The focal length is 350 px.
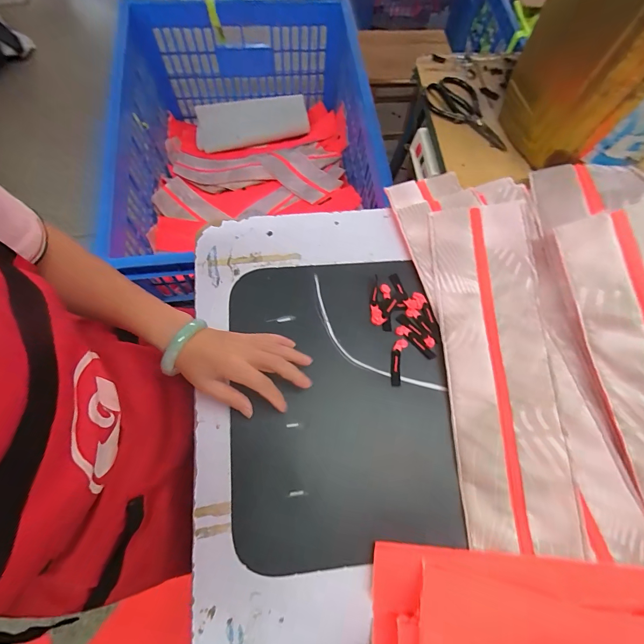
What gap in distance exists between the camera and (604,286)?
0.415 metres

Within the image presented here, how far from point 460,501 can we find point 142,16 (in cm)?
131.2

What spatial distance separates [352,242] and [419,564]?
1.355ft

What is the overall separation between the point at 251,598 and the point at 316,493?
12.3 cm

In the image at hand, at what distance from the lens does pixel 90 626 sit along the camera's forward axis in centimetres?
87.8

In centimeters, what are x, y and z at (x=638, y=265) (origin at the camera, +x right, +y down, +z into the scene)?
(36.4, -6.5, 39.8)

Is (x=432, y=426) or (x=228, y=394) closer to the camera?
(x=228, y=394)

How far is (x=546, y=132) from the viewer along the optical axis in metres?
0.547

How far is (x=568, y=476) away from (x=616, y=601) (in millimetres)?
112

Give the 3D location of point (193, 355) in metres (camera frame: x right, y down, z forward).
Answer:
(-0.140, 0.037, 0.378)

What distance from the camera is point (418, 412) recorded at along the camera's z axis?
447mm

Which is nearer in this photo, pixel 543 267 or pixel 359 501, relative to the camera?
pixel 359 501

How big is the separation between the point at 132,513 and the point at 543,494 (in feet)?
1.535

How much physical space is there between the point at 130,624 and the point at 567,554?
3.816 ft

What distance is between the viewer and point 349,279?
0.501m

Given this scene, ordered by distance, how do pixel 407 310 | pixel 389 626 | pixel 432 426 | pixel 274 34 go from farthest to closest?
pixel 274 34 > pixel 407 310 > pixel 432 426 > pixel 389 626

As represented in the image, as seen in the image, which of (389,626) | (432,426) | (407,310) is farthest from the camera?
(407,310)

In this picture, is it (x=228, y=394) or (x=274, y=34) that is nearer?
(x=228, y=394)

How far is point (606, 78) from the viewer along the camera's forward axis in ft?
1.434

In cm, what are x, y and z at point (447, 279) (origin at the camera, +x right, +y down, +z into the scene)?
(17.6, -6.0, 48.6)

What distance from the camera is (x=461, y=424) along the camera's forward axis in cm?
44.3

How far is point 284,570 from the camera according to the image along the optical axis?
38.4cm

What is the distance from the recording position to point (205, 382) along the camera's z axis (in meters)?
0.386
